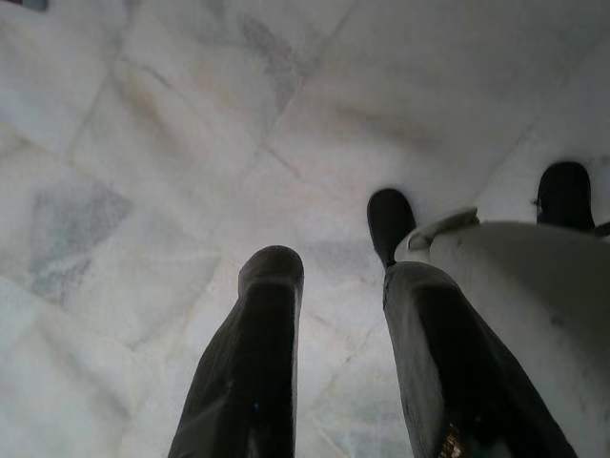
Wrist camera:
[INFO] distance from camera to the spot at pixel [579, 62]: 53.8 centimetres
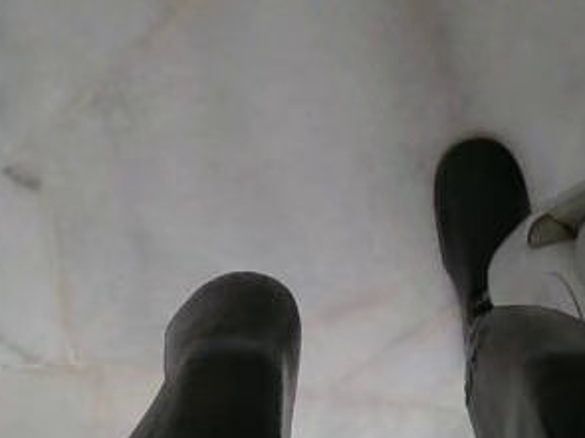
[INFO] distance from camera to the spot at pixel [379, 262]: 63.3 centimetres
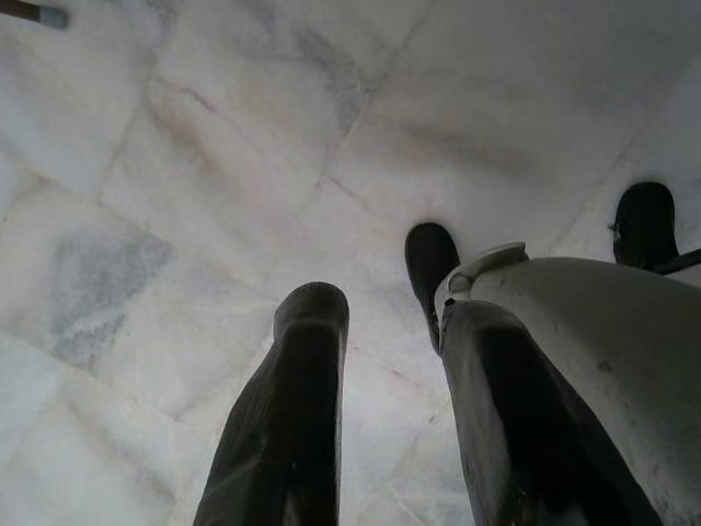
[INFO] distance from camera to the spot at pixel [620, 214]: 57.5 centimetres
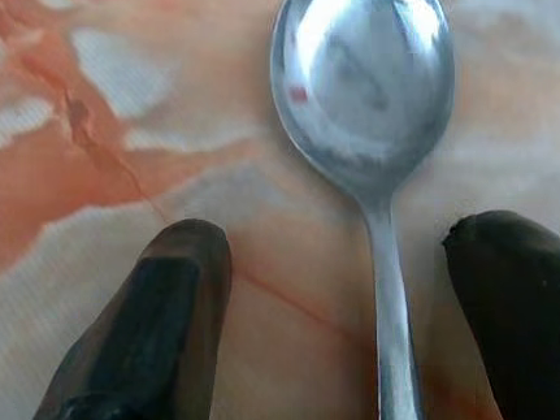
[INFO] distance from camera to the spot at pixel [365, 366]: 9.1 centimetres
